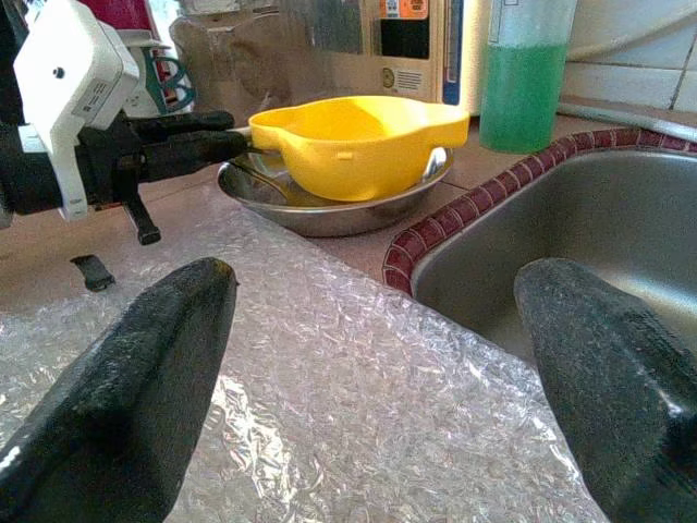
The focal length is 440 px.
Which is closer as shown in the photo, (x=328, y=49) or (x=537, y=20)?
(x=537, y=20)

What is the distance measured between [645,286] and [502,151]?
0.19m

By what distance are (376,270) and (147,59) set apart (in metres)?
0.32

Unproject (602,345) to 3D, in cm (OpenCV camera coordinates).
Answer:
(4.1, 1.4, 6.9)

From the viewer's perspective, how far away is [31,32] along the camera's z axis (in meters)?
0.21

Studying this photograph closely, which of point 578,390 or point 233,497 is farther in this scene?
point 233,497

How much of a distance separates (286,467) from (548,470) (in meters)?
0.07

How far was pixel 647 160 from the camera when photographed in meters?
0.37

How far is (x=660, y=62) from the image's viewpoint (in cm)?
41.5

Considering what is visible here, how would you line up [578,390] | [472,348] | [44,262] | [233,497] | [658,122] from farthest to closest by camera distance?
[658,122]
[44,262]
[472,348]
[233,497]
[578,390]

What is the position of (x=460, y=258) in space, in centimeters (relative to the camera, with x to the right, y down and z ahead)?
(7.8, 0.2, 30.3)

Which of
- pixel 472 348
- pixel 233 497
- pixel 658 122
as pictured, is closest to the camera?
pixel 233 497

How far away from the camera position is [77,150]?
0.750ft

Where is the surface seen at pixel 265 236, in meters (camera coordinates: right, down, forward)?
(-0.047, -0.011, 0.253)

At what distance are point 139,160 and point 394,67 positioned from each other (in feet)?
0.89

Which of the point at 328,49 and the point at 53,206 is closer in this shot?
the point at 53,206

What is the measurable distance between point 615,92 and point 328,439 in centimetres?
48.1

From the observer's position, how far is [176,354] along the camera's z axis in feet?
0.23

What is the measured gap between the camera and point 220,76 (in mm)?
417

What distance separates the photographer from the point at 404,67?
16.36 inches

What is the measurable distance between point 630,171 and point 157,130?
38.1cm

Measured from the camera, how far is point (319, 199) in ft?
0.97

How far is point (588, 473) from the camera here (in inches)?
2.92
